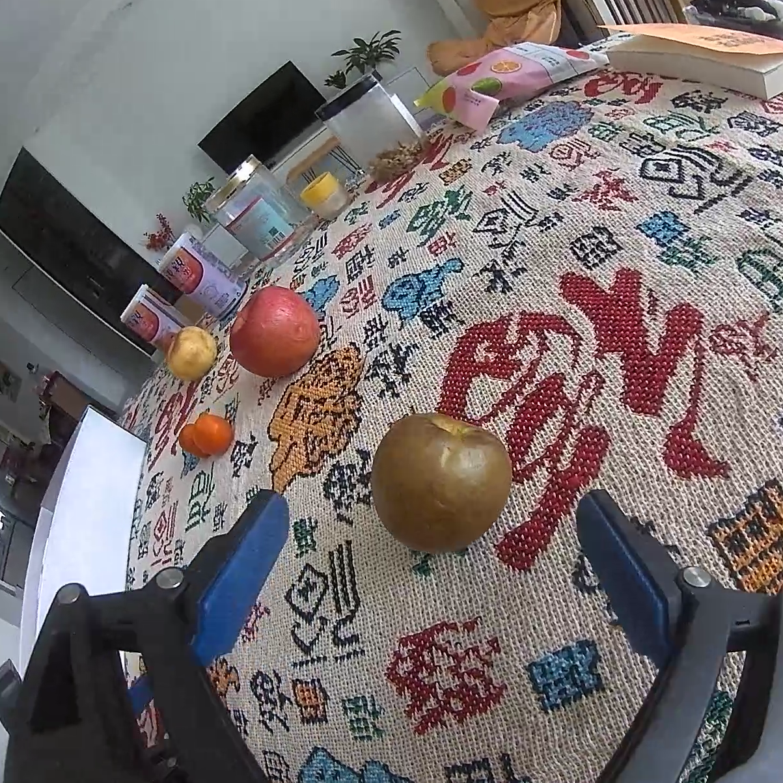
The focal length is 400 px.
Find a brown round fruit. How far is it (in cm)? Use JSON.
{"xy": [440, 478], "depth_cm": 11.5}
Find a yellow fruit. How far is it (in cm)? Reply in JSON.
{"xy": [194, 349], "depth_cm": 37.9}
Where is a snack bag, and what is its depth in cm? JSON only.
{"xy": [516, 73], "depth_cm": 30.8}
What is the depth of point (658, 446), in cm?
11.8
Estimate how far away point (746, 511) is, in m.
0.090
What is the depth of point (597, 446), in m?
0.133
